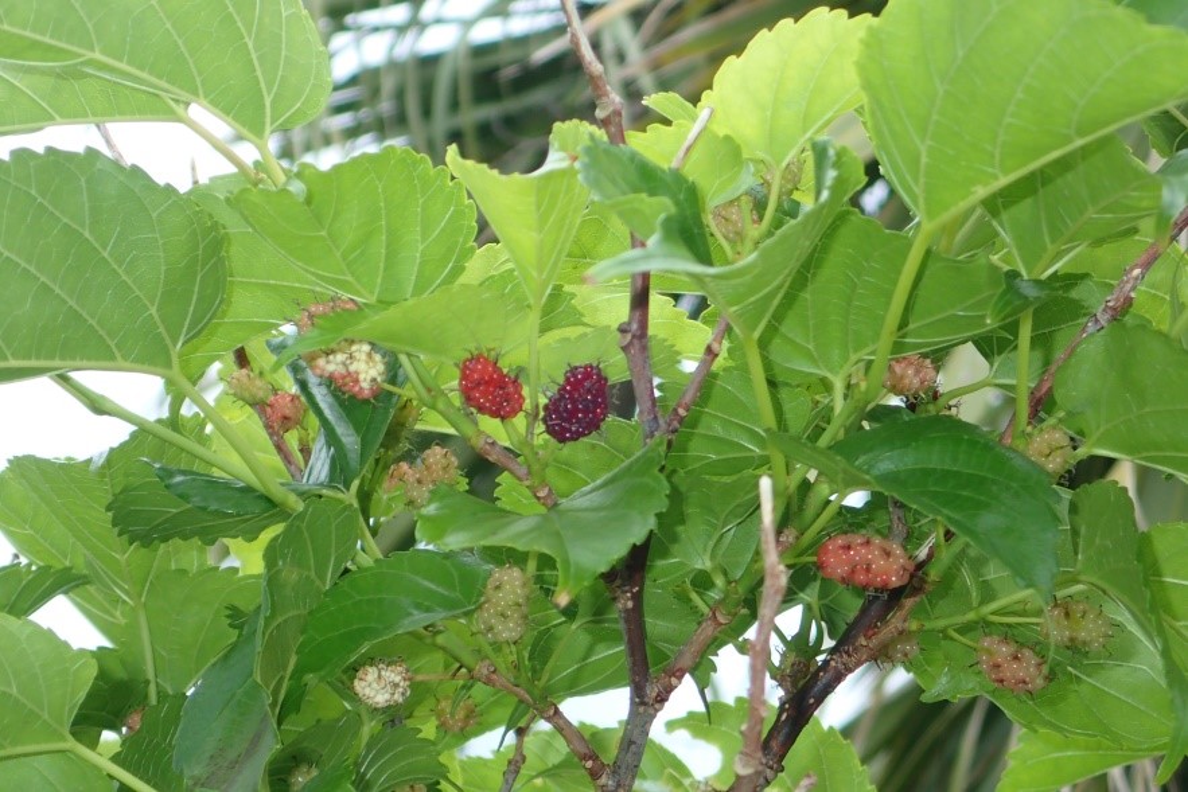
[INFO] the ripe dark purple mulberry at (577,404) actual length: 0.02 metres.
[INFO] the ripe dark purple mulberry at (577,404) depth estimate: 0.50 metres.
